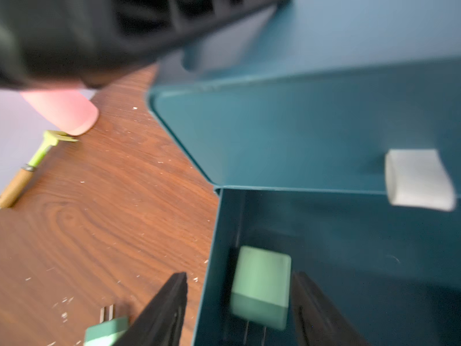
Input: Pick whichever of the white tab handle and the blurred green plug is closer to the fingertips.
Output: the blurred green plug
